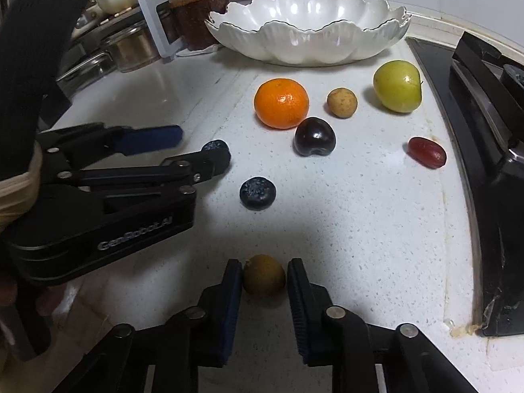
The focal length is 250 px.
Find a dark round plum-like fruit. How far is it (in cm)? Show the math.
Position in the image: (315, 137)
Opposite edges: (294, 136), (335, 136)
Size in pixels = 335 − 294 = 41 px
Actual size ≈ 2.8 cm
Depth = focal length × actual size ÷ size in pixels = 250 × 2.8 ÷ 41 = 17.1 cm
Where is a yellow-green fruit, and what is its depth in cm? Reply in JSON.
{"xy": [397, 80], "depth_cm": 16.5}
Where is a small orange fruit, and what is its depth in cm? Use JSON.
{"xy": [281, 103], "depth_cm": 17.9}
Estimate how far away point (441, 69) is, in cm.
23.4
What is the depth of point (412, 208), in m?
0.139
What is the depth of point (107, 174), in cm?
9.5
